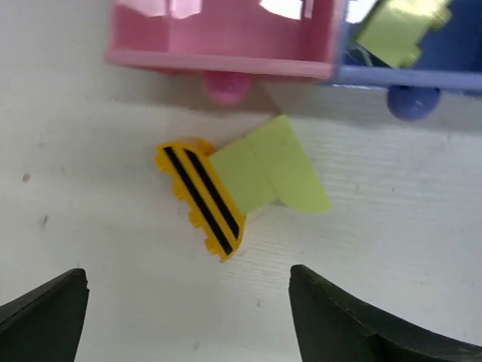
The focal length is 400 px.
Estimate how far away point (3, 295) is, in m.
0.260
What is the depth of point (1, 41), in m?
0.209
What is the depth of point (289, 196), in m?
0.178
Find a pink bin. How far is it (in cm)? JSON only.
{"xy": [230, 32], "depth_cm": 18.8}
